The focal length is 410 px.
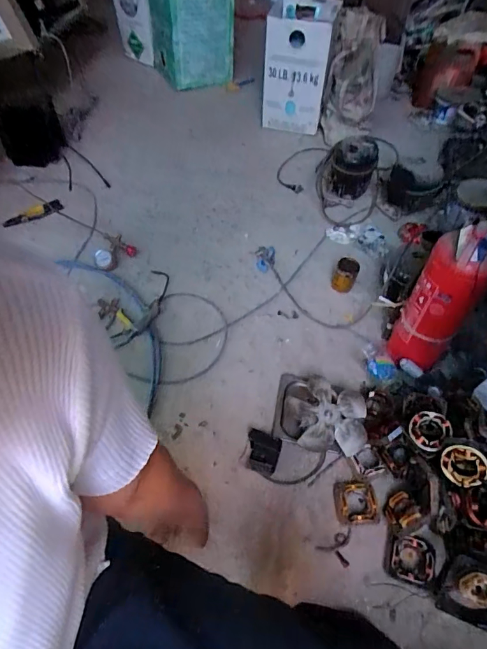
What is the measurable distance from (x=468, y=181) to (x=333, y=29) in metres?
0.71

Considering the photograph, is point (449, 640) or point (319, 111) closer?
point (449, 640)

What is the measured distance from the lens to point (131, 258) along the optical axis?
127.1 cm

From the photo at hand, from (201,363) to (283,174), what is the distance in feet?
3.00

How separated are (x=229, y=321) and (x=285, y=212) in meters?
0.71

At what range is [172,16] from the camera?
1.64m

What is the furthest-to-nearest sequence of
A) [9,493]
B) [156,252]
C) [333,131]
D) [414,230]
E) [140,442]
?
[333,131], [156,252], [414,230], [140,442], [9,493]

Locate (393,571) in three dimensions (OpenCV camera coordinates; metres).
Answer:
(0.280, 0.462, 0.770)

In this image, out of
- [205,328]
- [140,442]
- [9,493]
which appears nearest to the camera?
[9,493]

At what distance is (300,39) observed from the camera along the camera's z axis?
146.9 centimetres

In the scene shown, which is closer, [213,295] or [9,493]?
[9,493]

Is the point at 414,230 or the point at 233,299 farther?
the point at 414,230

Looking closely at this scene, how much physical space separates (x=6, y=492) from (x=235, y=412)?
2.597 feet

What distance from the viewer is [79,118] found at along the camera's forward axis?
1.65 metres

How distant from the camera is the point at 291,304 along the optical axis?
1.19 m

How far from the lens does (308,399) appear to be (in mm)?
994

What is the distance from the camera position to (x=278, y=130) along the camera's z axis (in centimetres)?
180.9

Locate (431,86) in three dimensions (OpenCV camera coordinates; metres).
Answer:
(0.847, -1.076, 1.864)

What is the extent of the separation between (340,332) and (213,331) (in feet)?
1.14

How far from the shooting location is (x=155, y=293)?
48.35 inches

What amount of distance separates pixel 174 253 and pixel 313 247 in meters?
0.51

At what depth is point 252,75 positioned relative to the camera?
186.9 cm

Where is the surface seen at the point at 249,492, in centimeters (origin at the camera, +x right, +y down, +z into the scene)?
(1.3, 35.6, 87.6)
